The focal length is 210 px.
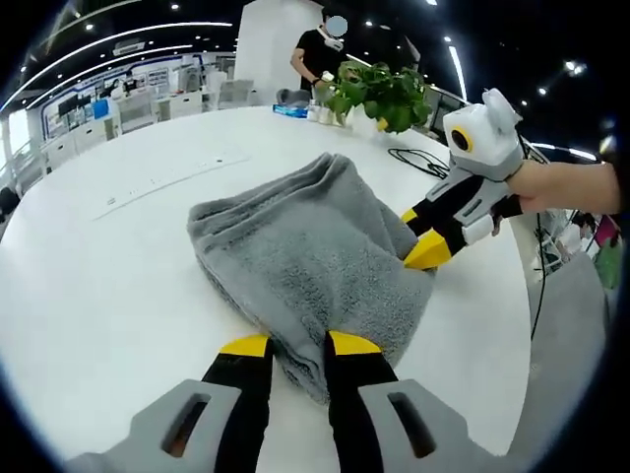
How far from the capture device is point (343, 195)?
7.18 inches

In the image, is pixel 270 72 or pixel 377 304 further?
pixel 270 72

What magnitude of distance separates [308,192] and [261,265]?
81 millimetres

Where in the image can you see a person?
(321, 55)

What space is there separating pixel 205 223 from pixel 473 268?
33.5 cm

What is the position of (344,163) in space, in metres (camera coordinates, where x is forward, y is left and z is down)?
(0.192, -0.035, -0.075)

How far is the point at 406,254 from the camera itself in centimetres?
17.7

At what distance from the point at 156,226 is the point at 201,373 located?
0.558ft

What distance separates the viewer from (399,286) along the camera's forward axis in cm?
14.7

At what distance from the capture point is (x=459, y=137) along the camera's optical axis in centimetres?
14.4

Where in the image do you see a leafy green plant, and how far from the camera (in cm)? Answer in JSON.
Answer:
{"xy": [379, 94], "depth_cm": 48.6}

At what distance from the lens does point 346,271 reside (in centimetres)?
13.9

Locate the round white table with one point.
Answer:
[89,276]

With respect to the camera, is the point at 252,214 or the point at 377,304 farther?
the point at 252,214

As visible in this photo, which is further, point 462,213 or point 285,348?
point 462,213

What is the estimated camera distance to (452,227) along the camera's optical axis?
5.85 inches

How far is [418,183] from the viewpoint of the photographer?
1.361ft

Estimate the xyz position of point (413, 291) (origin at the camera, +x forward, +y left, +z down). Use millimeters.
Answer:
(149, -85, 41)

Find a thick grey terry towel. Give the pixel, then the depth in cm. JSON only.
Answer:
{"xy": [310, 261], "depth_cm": 13.7}

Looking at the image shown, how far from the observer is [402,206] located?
31.1cm

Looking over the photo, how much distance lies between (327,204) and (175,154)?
0.361 meters
